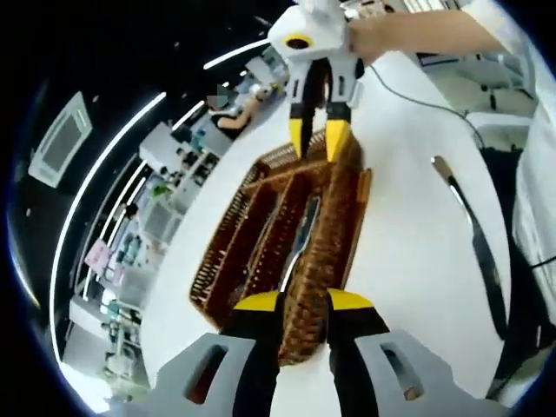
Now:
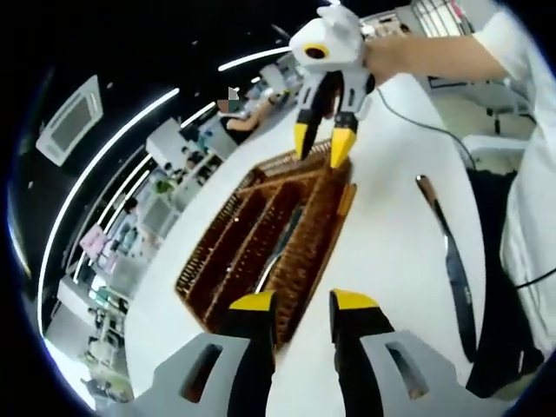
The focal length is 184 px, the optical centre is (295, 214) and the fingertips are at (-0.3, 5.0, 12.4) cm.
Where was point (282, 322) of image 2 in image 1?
[315, 323]
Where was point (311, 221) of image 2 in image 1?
[333, 213]
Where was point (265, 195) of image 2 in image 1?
[275, 189]
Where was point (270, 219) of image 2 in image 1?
[285, 214]
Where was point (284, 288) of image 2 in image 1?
[314, 288]
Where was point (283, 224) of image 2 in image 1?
[299, 218]
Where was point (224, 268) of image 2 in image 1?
[241, 271]
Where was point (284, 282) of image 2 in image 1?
[314, 282]
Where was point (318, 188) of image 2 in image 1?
[335, 177]
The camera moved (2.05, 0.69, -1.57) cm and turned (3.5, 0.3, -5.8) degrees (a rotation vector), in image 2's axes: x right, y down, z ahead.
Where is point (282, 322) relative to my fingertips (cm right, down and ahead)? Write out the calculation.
In image 1: (315, 323)
Lens distortion: too large to triangulate
Depth: about 16.6 cm
Right of the camera: about -1.3 cm
Down from the camera: about 11.2 cm
From the fingertips = (right, down, depth) - fingertips = (-1.3, 11.2, 16.6) - (-0.3, 5.0, 12.4) = (-1.0, 6.2, 4.2) cm
Is that point where the fingertips would close? no
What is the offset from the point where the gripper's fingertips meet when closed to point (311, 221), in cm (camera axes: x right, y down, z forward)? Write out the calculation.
In image 1: (333, 213)
Lens distortion: small
With the camera's turn undone = (333, 213) rotated by (-3.5, -0.3, 5.8) degrees = (331, 228)
Shift in x = 331 - 311 = 20 px
Pixels from centre = 331 - 295 = 36 px
Depth = (focal length * move right - pixels from centre * move ahead) / shift = (184 * 2.05 - 36 * (-1.57)) / 20 = (377.2 - (-56.52)) / 20 = 433.72 / 20 = 21.7 cm
Right of the camera = (x - centre x) * depth / focal length = (311 - 295) * 21.7 / 184 = 1.9 cm
Down from the camera = (y - centre y) * depth / focal length = (221 - 214) * 21.7 / 184 = 0.8 cm
From the fingertips = (right, down, depth) - fingertips = (1.9, 0.8, 21.7) - (-0.3, 5.0, 12.4) = (2.2, -4.2, 9.3) cm
Is that point where the fingertips would close? no
